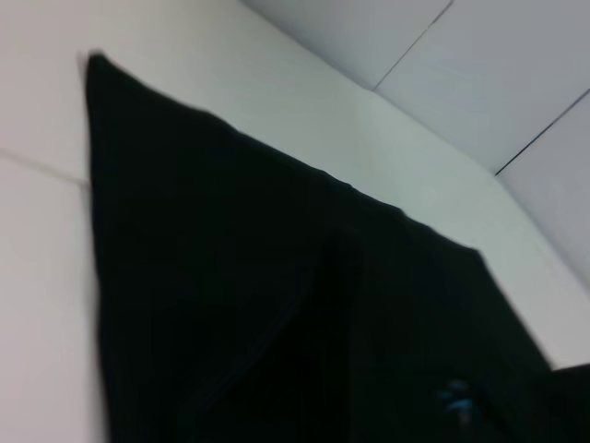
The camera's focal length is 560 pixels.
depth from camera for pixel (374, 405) 0.355 m
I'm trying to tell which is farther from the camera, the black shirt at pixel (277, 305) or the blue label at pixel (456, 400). the blue label
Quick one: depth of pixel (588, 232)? 1.032 m
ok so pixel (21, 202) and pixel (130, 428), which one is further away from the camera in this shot pixel (21, 202)
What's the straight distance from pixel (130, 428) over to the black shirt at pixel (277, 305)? 0.141 m
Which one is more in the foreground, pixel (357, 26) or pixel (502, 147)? pixel (357, 26)
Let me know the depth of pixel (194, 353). 0.290 m
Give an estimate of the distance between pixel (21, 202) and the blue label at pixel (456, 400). 0.327 m
